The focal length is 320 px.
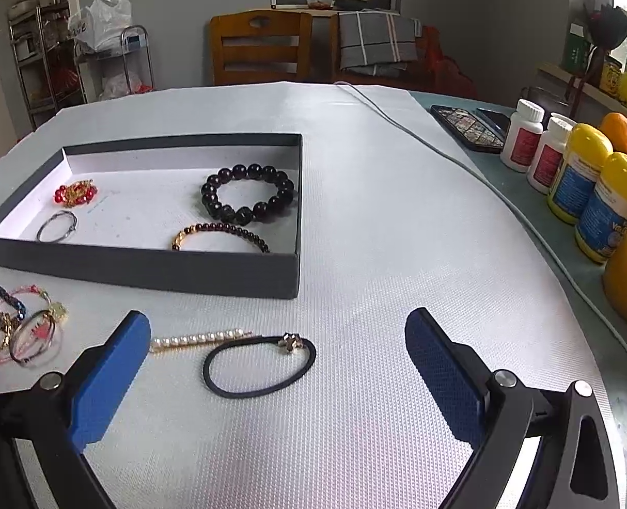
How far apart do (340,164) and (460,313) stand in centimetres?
20.5

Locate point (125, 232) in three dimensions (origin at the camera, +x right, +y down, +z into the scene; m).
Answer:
(-0.159, -0.016, 0.237)

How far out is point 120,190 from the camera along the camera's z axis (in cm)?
28.1

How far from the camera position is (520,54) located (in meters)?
0.739

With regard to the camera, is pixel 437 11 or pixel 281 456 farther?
pixel 437 11

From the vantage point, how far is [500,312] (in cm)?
20.3

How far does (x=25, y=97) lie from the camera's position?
145.4 centimetres

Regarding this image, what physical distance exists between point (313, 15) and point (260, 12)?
0.704 ft

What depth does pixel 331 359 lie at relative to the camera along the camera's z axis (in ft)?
0.580

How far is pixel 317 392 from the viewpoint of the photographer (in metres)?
0.162

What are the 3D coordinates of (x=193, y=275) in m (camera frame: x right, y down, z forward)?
(-0.074, 0.014, 0.187)

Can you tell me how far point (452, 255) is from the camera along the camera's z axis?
0.798ft

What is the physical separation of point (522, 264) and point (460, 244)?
0.065 meters

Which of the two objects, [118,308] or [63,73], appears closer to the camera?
[118,308]

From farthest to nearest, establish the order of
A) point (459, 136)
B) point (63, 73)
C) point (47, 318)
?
point (63, 73), point (459, 136), point (47, 318)

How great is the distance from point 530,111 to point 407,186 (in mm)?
214

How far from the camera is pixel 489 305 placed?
208 mm

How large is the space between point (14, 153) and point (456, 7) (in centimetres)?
152.2

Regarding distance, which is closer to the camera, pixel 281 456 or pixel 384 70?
pixel 281 456

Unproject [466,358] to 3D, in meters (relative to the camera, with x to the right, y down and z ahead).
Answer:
(0.045, 0.030, 0.081)

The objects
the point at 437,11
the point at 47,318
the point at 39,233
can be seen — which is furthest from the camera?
the point at 437,11

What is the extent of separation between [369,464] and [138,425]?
12.1cm

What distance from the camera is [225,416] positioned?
0.147 meters
